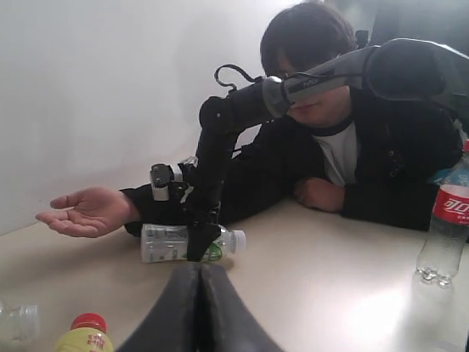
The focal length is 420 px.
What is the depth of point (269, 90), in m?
0.549
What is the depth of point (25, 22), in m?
0.680
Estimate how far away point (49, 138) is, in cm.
77.7
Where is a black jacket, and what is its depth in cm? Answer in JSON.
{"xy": [409, 139], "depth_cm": 87.9}
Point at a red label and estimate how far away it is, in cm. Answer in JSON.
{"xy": [454, 208], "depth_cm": 62.0}
